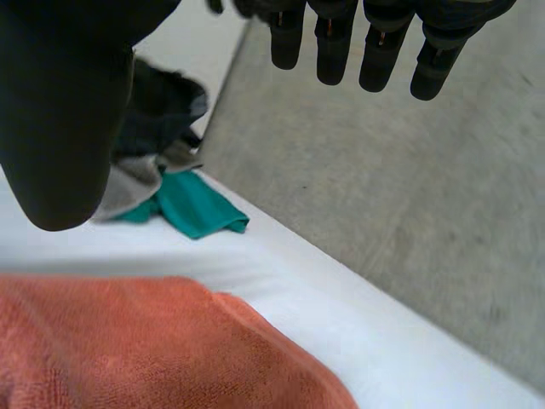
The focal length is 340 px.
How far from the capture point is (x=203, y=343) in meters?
0.238

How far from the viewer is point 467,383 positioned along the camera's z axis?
0.431 m

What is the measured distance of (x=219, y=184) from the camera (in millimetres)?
900

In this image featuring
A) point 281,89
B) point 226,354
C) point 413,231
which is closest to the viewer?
point 226,354

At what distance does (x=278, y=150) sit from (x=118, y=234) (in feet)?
1.564

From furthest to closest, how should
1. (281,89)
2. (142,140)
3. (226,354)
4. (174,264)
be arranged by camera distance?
(281,89), (142,140), (174,264), (226,354)

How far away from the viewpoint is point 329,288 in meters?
0.531

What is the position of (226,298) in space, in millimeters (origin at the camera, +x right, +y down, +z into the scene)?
(-38, 87, 302)

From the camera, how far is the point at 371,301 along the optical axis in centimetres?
56.1

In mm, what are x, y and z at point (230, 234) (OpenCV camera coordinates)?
(-65, 55, 561)

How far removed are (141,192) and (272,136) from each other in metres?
0.421

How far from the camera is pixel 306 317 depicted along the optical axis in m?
0.411

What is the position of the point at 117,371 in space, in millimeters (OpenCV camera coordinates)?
(-87, 97, 191)

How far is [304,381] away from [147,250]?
0.246m

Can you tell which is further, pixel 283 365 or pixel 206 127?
pixel 206 127

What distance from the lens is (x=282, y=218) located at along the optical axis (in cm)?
78.8

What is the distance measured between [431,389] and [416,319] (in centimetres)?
21.4

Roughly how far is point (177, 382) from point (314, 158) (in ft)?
1.980

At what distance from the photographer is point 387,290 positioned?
2.089 feet

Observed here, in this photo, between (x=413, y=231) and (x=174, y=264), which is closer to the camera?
(x=174, y=264)

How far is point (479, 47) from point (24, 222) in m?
0.718

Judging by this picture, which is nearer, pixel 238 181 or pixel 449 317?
pixel 449 317

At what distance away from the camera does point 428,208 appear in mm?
604
